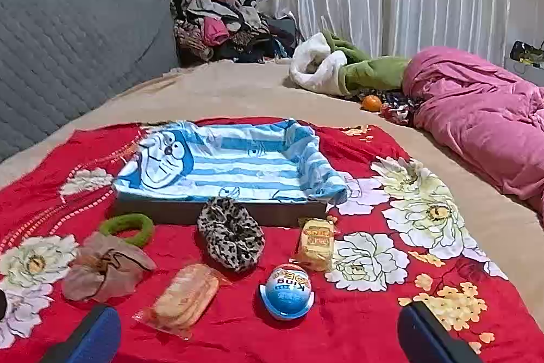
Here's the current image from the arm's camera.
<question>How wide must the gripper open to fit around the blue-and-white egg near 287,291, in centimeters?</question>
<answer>Roughly 4.9 cm</answer>
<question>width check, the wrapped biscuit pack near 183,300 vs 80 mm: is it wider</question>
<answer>No</answer>
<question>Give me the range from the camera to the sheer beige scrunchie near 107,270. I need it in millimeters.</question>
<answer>Roughly 317 mm</answer>
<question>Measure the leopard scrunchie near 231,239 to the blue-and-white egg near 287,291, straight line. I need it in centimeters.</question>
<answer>Roughly 12.0 cm</answer>
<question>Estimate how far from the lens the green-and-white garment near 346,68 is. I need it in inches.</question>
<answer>Roughly 43.4 in</answer>
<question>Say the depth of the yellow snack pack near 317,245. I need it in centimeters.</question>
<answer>Roughly 38.5 cm</answer>
